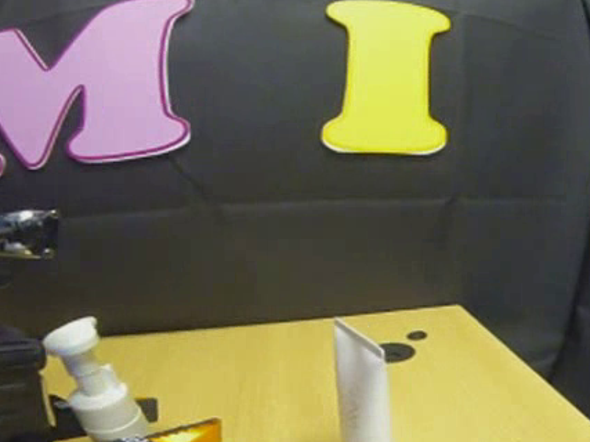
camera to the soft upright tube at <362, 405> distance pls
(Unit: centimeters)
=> Around 21.4cm.
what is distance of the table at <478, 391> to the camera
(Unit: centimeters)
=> Around 33.2cm.
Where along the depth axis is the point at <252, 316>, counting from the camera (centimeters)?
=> Around 57.1cm.
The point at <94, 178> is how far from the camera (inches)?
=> Around 18.9in.
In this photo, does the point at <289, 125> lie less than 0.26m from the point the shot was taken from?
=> No.
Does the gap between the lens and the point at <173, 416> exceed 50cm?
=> No.
